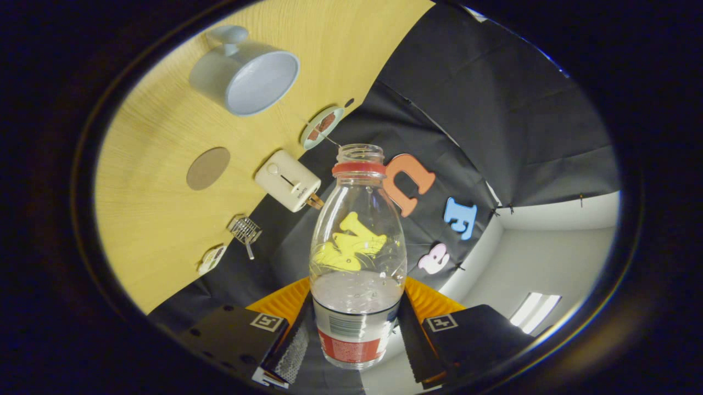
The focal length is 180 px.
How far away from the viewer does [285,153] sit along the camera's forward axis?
1.533 ft

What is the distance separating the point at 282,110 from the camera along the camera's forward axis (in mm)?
296

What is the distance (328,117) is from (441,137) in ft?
2.636

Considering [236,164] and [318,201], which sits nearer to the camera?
[236,164]

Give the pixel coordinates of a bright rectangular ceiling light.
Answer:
(535, 310)

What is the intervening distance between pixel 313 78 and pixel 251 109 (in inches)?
8.91

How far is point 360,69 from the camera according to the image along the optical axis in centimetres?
35.1

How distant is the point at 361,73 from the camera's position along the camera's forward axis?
38.5cm

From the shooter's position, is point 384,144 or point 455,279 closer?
point 384,144

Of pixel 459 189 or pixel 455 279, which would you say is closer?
pixel 459 189

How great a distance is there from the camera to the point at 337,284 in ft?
0.288

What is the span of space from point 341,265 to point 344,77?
1.573 ft

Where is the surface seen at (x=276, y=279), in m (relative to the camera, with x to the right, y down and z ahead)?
(-0.433, 0.468, 0.827)

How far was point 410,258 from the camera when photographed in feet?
3.512

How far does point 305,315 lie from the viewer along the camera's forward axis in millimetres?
81

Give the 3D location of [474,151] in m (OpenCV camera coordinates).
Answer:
(0.748, -0.388, 0.922)

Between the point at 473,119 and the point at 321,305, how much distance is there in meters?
1.102

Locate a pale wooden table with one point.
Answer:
(148, 220)

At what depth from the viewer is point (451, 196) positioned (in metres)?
1.085

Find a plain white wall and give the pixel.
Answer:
(549, 258)
